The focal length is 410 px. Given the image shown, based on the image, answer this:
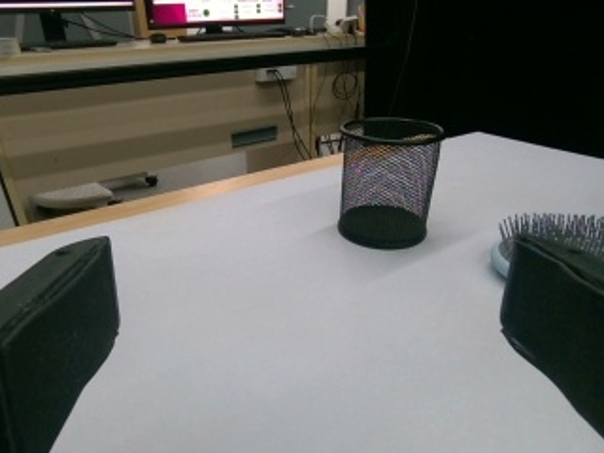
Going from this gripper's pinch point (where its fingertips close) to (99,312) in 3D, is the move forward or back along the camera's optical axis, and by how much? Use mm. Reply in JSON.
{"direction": "back", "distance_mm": 34}

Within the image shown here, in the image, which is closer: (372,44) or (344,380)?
(344,380)

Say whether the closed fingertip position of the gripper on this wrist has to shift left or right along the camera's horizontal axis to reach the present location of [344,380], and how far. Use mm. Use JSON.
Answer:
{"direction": "right", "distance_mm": 25}

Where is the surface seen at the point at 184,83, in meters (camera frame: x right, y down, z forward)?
(-0.421, -0.507, 1.422)

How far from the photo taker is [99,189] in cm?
187.4

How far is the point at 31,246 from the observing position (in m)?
0.37

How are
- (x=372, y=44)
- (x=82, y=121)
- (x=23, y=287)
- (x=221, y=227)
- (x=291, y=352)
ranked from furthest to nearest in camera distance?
(x=372, y=44), (x=82, y=121), (x=221, y=227), (x=291, y=352), (x=23, y=287)

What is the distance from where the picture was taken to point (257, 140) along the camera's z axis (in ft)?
5.59

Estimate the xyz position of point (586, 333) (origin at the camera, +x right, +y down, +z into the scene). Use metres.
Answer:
(0.049, 0.018, 0.075)

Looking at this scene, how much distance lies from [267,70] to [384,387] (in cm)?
151.6

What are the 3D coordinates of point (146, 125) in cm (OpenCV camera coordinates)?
(-55.3, -35.9, 140.8)

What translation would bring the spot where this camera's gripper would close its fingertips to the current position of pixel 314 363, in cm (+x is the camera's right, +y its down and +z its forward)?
(0.8, 7.5, 13.4)

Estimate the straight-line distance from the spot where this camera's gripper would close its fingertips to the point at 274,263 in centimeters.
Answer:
23.9

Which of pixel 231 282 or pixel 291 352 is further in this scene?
pixel 231 282

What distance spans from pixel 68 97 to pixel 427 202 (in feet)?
4.14

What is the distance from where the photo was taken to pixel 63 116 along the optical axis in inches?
48.76

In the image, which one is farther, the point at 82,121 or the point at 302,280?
the point at 82,121

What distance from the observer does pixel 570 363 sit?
0.08m

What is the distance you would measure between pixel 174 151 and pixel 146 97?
0.23 metres

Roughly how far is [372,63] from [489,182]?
1.19m

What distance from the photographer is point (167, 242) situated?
380mm

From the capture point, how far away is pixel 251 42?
5.065ft

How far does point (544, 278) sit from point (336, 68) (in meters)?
1.81

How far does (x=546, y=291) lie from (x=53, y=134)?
57.81 inches

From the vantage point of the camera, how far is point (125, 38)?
1685mm

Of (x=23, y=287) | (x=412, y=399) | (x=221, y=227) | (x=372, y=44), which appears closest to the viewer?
(x=23, y=287)

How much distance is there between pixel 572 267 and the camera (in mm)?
79
